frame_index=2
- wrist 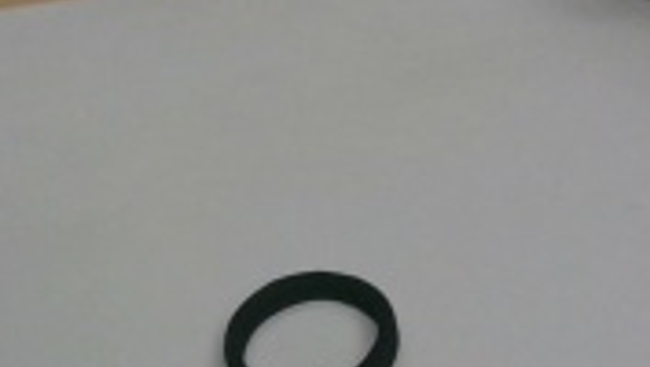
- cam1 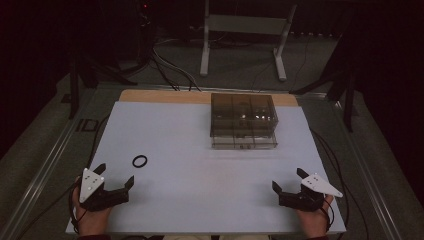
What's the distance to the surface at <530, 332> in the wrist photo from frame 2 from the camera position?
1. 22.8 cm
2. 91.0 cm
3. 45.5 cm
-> 1
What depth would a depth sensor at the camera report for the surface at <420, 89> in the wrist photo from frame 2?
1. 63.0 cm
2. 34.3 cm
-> 2
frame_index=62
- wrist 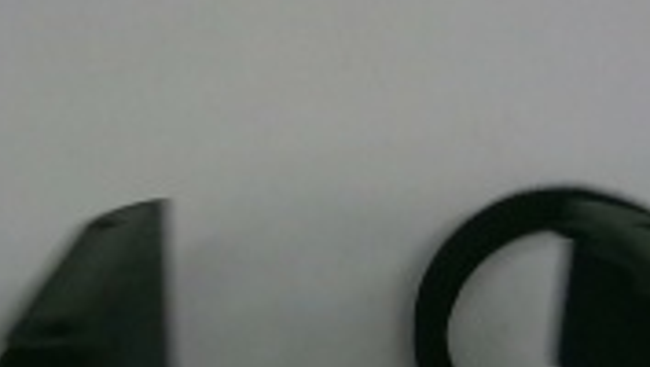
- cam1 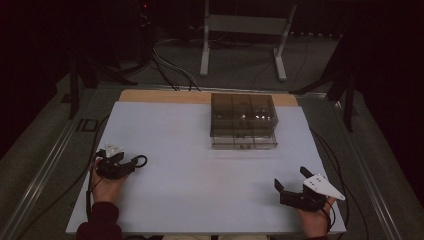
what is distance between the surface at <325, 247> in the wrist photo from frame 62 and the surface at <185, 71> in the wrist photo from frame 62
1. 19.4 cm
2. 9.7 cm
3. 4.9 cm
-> 3
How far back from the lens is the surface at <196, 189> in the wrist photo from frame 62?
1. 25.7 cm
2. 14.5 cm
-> 2
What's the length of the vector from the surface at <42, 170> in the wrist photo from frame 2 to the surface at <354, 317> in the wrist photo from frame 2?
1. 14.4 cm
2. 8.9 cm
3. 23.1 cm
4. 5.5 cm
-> 1
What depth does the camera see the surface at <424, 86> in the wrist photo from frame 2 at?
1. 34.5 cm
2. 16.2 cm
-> 1
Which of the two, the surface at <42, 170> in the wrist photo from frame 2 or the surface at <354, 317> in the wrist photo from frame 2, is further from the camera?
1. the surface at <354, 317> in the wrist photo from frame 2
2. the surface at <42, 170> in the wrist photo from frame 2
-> 2
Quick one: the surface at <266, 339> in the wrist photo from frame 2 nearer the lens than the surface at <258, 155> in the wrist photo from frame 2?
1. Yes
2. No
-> 1
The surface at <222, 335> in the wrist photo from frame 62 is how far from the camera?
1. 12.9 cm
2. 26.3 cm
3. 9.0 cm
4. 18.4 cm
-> 1
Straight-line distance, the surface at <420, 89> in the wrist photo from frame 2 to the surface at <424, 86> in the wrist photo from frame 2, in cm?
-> 0.3 cm
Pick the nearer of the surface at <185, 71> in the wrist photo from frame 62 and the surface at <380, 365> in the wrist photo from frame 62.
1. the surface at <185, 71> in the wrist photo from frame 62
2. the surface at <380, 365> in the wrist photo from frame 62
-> 2
